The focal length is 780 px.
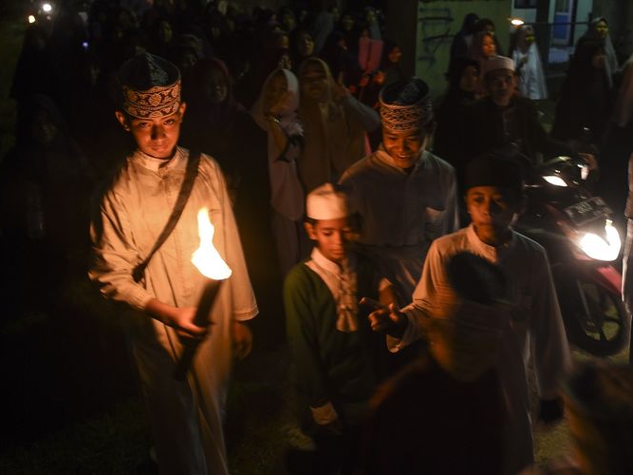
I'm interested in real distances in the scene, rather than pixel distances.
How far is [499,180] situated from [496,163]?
82 mm

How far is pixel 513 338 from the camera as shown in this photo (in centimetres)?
342

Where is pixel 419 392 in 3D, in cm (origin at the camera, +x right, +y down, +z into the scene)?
(37, 55, 279)

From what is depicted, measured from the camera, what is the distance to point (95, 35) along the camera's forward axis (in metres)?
17.5

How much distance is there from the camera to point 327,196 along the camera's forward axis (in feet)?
11.7

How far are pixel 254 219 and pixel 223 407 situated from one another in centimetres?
254

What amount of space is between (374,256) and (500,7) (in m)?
13.2

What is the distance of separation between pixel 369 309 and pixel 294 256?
259 centimetres

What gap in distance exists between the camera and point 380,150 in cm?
454

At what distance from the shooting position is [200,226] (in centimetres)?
302

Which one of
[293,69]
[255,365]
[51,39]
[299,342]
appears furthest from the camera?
[51,39]

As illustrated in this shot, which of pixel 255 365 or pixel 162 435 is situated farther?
pixel 255 365

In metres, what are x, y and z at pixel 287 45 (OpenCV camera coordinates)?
(-0.42, -2.78, 11.30)

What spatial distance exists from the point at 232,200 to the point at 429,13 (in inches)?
404

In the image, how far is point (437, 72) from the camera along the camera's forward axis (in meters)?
15.9

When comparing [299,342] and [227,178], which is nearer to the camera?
[299,342]

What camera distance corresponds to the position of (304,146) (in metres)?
6.20

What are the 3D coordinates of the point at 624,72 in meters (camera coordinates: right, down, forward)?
(3.52, -1.88, 8.90)

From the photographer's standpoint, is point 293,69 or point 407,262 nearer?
point 407,262

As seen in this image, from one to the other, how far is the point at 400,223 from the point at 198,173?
1.26 metres

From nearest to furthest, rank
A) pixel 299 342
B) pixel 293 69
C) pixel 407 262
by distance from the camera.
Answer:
pixel 299 342
pixel 407 262
pixel 293 69

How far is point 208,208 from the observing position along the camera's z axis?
372cm

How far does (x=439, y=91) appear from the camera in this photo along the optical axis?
16.4 m
